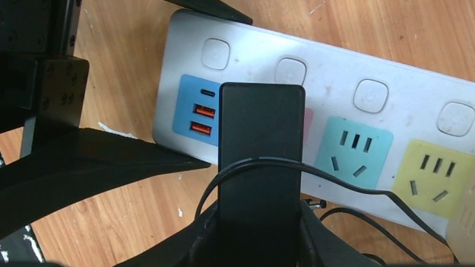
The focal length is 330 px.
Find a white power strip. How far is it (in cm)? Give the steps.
Pixel: (403, 103)
Edge pixels: (360, 185), (392, 61)
Apparent span = sqrt((392 - 360)**2 + (185 - 61)**2) = 128 px
Physical span ~ 6.3 cm
Depth = focal length * physical span / apparent span = 330 * 6.3 / 128 = 16.2 cm
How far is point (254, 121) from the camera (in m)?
0.11
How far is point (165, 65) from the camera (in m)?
0.18
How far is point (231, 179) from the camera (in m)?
0.12
